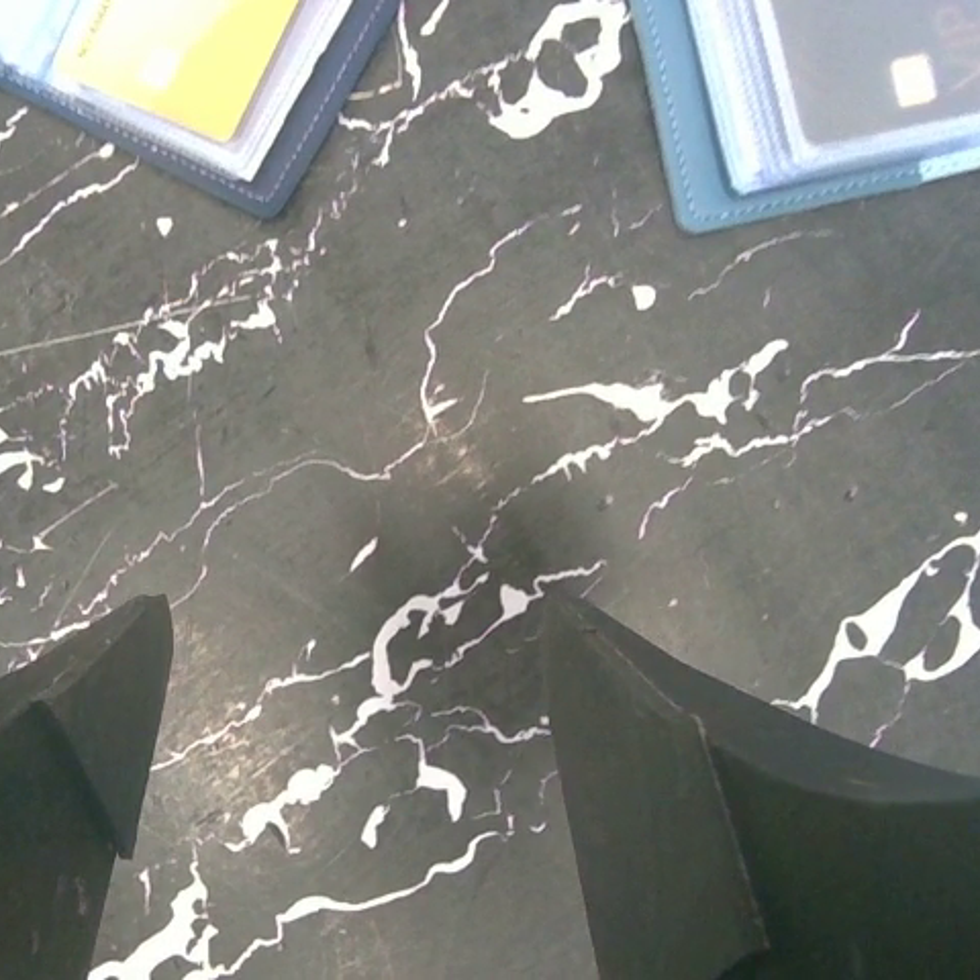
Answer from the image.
### I'm aiming for the dark VIP card seen at [895, 62]: left or right from here? Answer in JSON.
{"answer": "right"}

